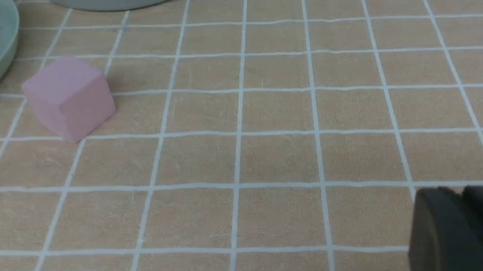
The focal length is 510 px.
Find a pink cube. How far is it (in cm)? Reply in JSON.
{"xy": [67, 91], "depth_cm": 29.8}
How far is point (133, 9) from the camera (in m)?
0.423
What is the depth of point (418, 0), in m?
0.410
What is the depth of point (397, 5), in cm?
40.8
